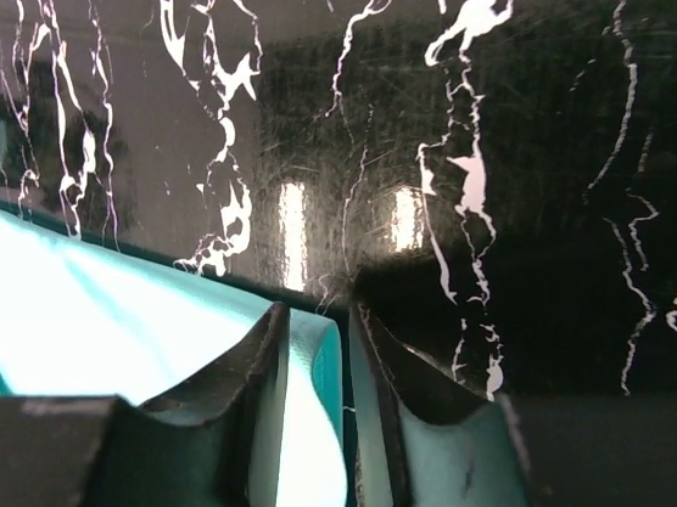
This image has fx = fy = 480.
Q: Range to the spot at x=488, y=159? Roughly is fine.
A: around 12 cm
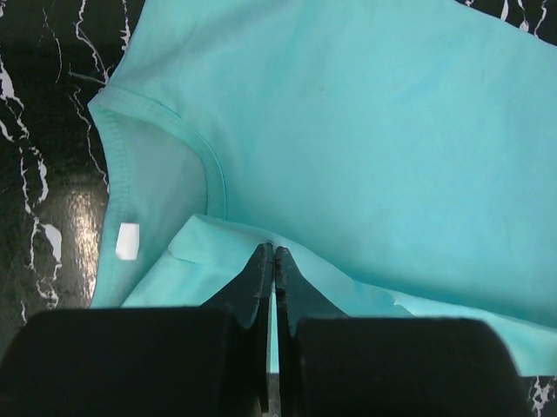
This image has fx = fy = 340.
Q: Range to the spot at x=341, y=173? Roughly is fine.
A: around 28 cm
